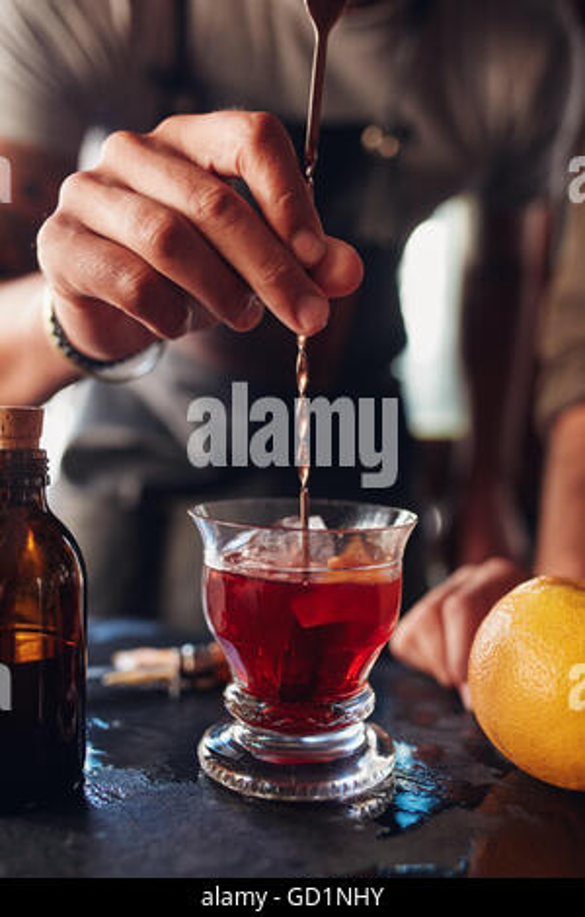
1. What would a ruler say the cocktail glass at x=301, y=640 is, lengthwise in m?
0.098 m
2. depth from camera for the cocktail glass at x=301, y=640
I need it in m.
0.422 m
